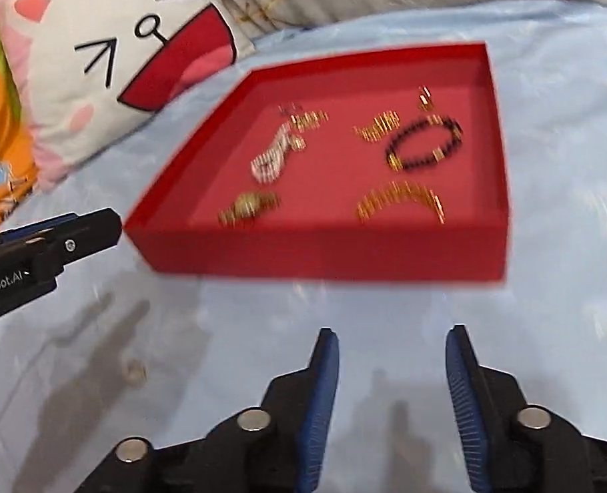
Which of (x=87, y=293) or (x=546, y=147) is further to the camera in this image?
(x=87, y=293)

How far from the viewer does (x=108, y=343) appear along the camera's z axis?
26.4 centimetres

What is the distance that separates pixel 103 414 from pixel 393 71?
37.2cm

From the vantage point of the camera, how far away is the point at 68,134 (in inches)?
19.03

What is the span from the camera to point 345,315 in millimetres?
222

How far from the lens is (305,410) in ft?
0.281

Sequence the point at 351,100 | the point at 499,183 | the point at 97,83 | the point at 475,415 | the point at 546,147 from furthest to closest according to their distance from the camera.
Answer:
the point at 97,83 → the point at 351,100 → the point at 546,147 → the point at 499,183 → the point at 475,415

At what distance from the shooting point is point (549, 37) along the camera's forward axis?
331 millimetres

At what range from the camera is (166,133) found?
485mm

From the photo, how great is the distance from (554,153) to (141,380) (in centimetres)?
32.2

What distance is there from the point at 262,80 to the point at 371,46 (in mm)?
136

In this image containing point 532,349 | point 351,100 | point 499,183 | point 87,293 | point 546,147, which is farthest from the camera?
point 351,100

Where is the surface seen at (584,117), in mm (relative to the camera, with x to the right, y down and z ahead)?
(224, -108, 268)

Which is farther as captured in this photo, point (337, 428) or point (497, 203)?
point (497, 203)

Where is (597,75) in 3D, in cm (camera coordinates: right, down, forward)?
(26.5, -16.3, 28.7)

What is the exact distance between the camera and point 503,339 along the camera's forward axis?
18.1 cm

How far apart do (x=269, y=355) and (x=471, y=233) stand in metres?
0.123

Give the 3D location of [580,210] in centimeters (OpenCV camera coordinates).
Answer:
(17.2, -2.3, 21.6)

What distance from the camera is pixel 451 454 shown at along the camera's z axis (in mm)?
152

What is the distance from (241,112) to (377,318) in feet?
0.891

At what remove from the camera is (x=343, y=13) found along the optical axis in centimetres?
52.7

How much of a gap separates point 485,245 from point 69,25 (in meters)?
0.576

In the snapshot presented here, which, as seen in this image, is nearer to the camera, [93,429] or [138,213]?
[93,429]
